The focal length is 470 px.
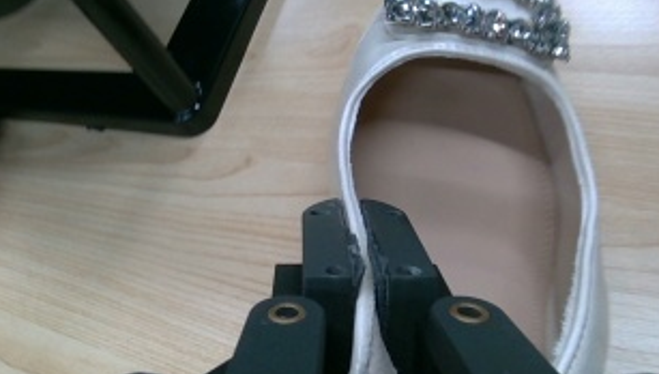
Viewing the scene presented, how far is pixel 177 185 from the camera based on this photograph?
0.212 meters

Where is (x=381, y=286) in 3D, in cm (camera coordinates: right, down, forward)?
(0.9, 1.8, 8.3)

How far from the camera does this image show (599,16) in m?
0.192

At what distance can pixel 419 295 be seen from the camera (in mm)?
79

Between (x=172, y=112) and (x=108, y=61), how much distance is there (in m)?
0.087

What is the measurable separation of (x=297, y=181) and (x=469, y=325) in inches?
5.24

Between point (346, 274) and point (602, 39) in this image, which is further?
point (602, 39)

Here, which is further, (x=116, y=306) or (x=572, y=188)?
(x=116, y=306)

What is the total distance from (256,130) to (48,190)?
0.383 ft

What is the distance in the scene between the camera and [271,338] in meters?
0.065

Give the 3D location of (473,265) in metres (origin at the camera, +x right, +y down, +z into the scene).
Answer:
(0.049, 0.027, 0.160)

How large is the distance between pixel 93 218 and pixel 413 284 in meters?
0.188

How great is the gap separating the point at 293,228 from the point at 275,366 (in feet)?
0.415

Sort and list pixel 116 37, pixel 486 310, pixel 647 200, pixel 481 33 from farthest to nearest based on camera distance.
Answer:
pixel 116 37 > pixel 647 200 > pixel 481 33 > pixel 486 310

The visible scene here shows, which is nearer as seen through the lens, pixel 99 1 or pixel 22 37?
pixel 99 1

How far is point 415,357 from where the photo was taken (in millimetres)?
80

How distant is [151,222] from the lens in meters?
0.207

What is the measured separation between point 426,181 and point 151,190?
0.125m

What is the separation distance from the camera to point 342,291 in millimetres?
78

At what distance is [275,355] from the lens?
0.061 metres

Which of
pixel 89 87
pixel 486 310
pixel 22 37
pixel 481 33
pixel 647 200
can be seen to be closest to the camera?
pixel 486 310

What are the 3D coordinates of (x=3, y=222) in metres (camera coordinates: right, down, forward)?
(-0.169, 0.018, 0.234)

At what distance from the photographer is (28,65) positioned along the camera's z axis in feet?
0.956
